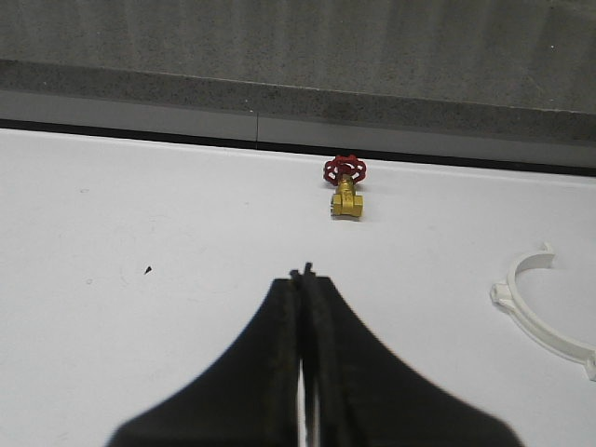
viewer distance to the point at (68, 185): 20.6 in
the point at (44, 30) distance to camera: 23.2 in
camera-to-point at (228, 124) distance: 23.6 in
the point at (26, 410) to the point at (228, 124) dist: 15.2 in
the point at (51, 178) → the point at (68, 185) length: 1.0 in
